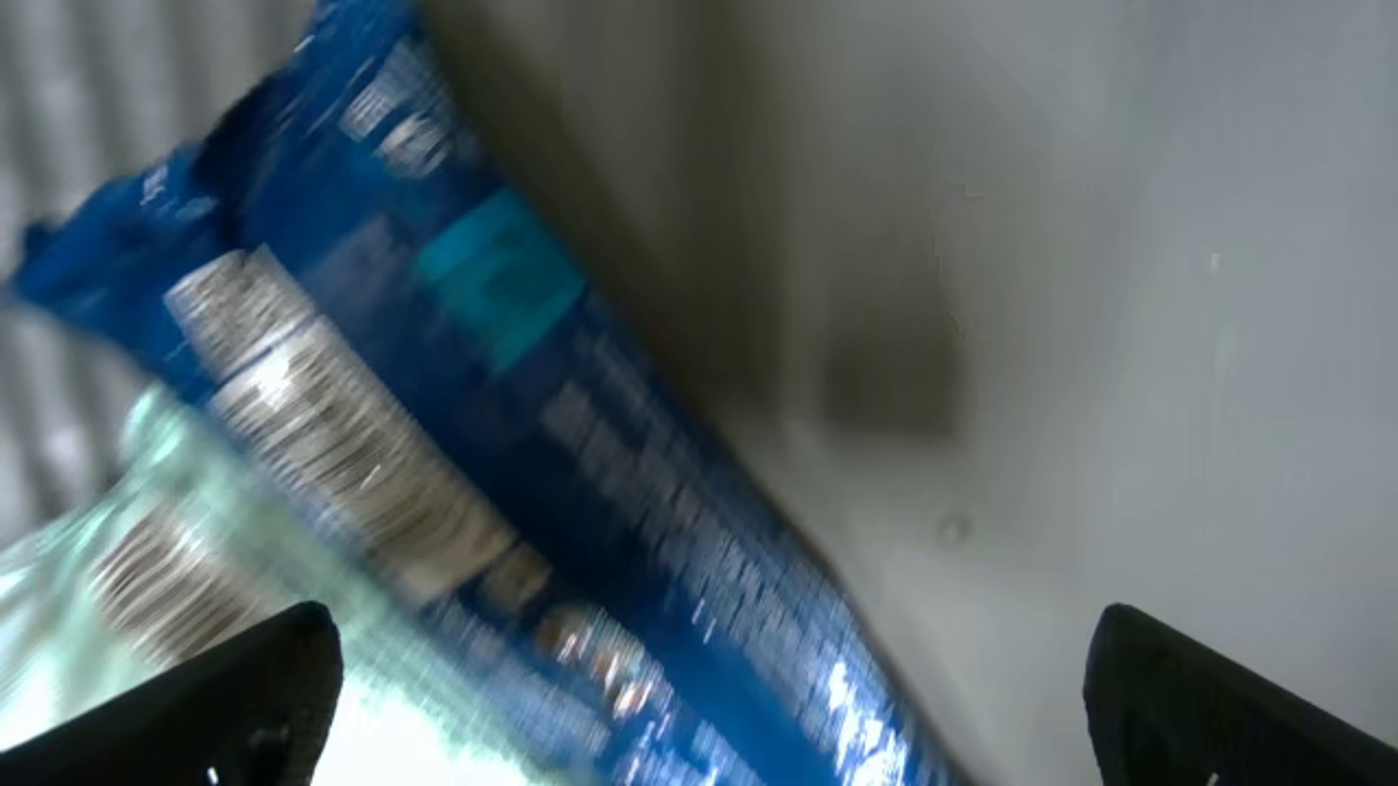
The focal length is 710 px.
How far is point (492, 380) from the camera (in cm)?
10.3
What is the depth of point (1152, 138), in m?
0.117
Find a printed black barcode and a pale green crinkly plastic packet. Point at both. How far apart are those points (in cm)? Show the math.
Printed black barcode: at (178, 601), depth ~ 10.7 cm
Pale green crinkly plastic packet: at (186, 557), depth ~ 10.8 cm
Offset across the image ~ 0.7 cm
Depth offset = 10.8 - 10.7 = 0.1 cm
Total distance = sqrt(offset across the image**2 + depth offset**2) = sqrt(0.7**2 + 0.1**2) = 0.7 cm
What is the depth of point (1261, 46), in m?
0.112
